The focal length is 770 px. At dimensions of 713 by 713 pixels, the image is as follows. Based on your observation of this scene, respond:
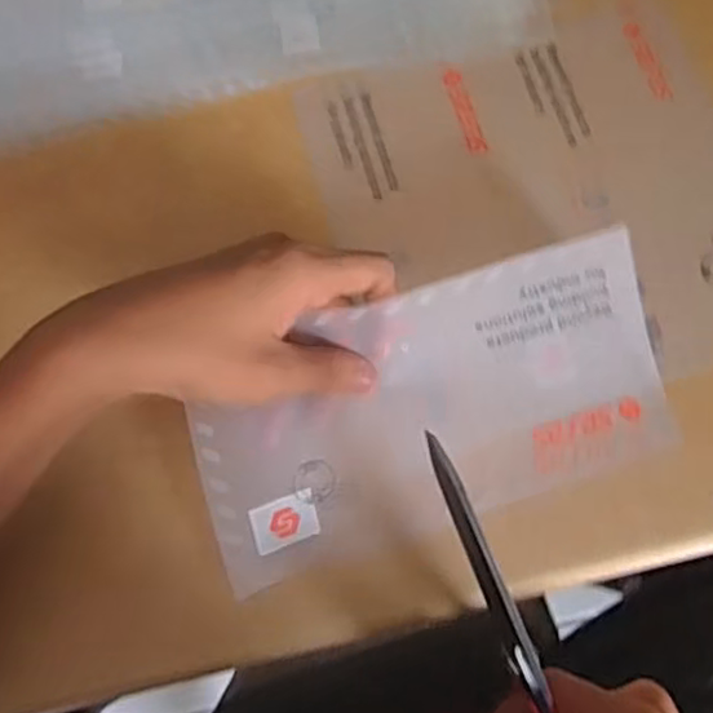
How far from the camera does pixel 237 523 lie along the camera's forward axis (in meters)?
0.36

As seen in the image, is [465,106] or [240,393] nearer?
[240,393]

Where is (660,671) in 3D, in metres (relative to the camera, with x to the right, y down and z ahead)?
(0.215, 0.217, 0.562)

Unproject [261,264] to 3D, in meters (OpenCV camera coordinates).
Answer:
(-0.037, -0.038, 0.314)

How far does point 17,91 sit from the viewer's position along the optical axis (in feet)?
1.43

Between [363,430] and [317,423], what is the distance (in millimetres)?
21

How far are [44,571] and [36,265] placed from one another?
5.87 inches

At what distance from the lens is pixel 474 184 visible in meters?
0.40

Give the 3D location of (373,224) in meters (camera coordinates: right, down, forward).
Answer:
(0.010, -0.071, 0.404)

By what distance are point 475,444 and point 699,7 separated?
0.28 metres

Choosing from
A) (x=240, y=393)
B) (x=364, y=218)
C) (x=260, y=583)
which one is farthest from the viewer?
(x=364, y=218)

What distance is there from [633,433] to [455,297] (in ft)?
0.35

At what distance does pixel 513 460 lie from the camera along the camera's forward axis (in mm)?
366

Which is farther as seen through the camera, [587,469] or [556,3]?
[556,3]

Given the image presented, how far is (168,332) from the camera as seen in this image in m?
0.31

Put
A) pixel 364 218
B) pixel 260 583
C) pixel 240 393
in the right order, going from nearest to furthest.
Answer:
pixel 240 393 < pixel 260 583 < pixel 364 218

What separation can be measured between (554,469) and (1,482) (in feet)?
0.74

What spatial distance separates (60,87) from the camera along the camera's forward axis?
0.43m

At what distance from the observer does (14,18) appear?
0.44 m

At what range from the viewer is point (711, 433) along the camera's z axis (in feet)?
1.19

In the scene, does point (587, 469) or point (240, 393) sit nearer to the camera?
point (240, 393)

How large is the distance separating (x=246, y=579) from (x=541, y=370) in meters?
0.16

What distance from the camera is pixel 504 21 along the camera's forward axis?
413 mm
